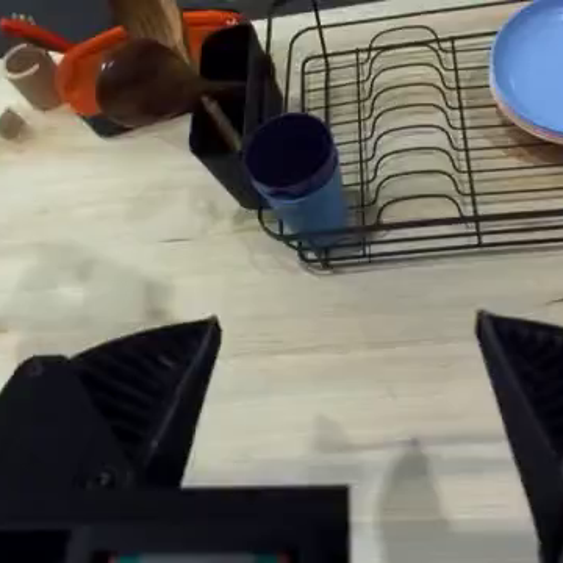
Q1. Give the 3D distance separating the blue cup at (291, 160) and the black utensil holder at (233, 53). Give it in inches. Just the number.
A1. 6.2

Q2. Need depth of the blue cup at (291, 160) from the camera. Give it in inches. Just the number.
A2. 19.7

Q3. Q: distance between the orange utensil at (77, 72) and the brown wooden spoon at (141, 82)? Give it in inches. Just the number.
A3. 10.8

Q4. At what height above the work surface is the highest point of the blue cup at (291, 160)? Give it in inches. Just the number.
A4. 5.7

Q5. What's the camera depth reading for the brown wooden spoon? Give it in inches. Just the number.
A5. 16.6

